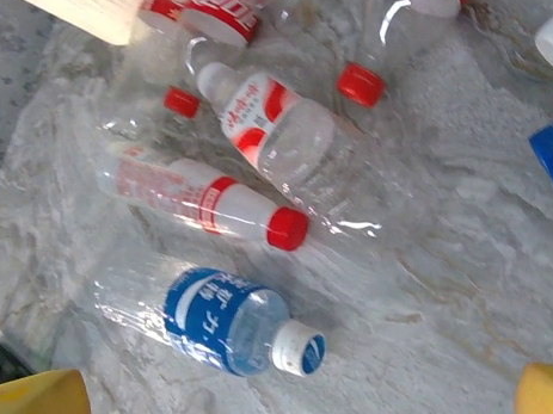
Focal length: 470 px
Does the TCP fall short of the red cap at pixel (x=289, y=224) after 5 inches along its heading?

yes

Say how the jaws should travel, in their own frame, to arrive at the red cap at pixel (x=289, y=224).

left 0.2 inches, then down 2.9 inches, then forward 8.7 inches

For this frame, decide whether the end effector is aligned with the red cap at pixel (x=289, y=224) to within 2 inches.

no

